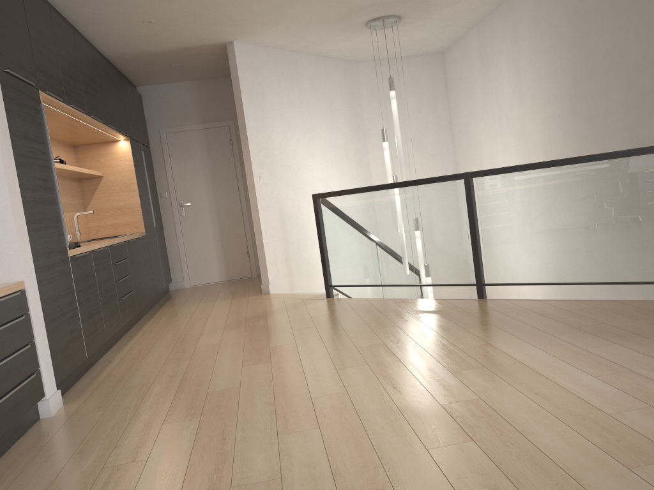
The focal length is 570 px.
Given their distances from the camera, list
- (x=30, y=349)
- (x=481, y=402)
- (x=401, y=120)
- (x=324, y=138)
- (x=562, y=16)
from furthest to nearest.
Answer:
1. (x=401, y=120)
2. (x=324, y=138)
3. (x=562, y=16)
4. (x=30, y=349)
5. (x=481, y=402)

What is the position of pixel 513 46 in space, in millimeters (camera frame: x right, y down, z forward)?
(1917, -2042, 5813)

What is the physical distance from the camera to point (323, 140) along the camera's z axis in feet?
23.1

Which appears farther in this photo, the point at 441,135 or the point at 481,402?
the point at 441,135

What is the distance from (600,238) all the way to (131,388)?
3.21 metres

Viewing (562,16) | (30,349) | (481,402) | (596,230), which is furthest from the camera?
(562,16)

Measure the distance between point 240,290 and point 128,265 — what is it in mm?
1644

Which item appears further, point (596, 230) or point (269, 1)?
point (269, 1)

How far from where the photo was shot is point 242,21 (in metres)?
5.33

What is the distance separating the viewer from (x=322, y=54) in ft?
23.0

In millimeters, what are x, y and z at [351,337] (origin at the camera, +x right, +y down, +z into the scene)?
(166, 628, 3826)

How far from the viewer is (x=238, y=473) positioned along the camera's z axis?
2.10m

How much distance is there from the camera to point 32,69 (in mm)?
3583

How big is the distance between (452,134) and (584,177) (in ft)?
13.7

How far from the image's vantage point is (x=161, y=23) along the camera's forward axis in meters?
5.08

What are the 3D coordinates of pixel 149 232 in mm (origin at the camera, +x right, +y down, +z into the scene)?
(-2048, -143, 6521)

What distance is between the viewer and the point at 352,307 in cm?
481

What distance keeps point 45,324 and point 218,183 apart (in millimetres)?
4573

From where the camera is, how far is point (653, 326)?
317cm

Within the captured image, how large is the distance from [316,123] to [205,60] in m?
1.48

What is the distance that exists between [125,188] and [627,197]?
4907 millimetres

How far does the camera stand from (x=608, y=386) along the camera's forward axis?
243cm
